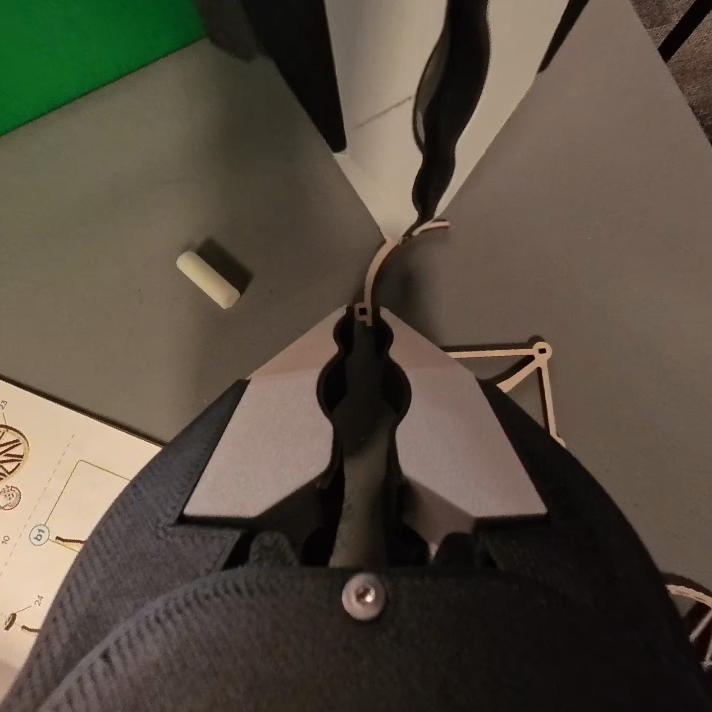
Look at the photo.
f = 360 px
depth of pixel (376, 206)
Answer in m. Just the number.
0.116
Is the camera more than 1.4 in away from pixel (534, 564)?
Yes.
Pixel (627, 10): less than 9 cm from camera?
No.
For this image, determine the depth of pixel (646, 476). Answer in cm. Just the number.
13.9
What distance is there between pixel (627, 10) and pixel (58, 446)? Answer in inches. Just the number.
12.9
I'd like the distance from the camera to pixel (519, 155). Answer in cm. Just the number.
16.3
